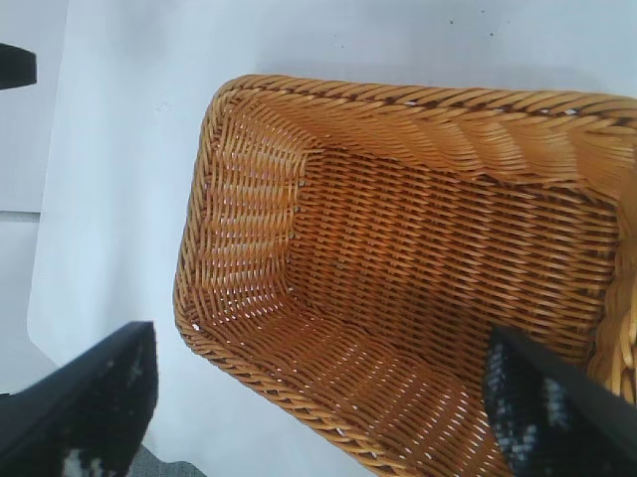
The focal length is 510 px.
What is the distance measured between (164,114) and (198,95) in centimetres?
5.4

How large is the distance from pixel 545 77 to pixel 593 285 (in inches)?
4.59

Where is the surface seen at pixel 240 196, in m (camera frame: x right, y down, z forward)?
(-0.053, -0.021, 0.372)

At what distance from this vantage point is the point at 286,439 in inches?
16.45

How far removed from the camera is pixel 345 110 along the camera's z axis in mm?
274

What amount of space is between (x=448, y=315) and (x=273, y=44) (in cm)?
25.3

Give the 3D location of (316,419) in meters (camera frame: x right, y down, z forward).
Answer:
(0.001, 0.102, 0.273)

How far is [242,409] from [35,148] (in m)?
0.445

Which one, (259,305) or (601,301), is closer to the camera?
(601,301)

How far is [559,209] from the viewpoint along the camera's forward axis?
10.83 inches

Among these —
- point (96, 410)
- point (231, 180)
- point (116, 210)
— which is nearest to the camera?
point (96, 410)

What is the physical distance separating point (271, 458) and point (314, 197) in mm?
220

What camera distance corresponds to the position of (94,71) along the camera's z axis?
1.974 feet

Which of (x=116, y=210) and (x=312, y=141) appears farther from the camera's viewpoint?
(x=116, y=210)

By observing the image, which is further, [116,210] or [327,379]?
[116,210]

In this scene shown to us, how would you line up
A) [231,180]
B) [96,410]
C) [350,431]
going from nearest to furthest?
[96,410] < [350,431] < [231,180]

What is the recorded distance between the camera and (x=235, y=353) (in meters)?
0.326

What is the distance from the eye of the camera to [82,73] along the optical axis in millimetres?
619

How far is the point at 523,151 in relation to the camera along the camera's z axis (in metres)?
0.244

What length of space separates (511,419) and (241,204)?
0.286m

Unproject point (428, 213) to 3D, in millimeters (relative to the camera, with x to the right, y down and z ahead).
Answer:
(71, -8, 326)

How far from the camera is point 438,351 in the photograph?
0.321 m

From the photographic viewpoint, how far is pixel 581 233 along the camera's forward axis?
0.270m
